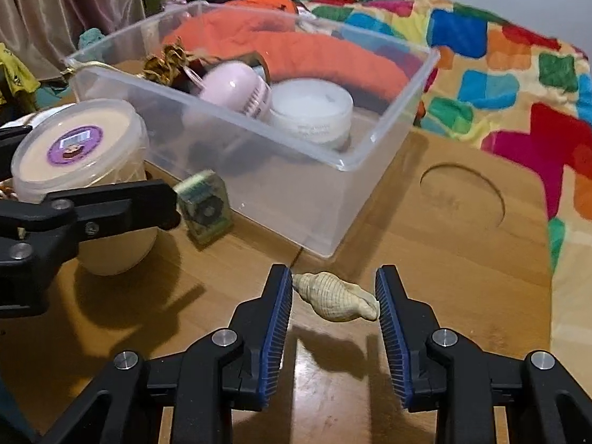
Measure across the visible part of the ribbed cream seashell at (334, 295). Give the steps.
Real size ≈ 1.6 cm
Edge pixels: (324, 319), (342, 280)
Size in the image = √((342 - 324)² + (319 - 280)²) = 43 px
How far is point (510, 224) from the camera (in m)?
0.213
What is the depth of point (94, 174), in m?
0.100
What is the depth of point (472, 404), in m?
0.050
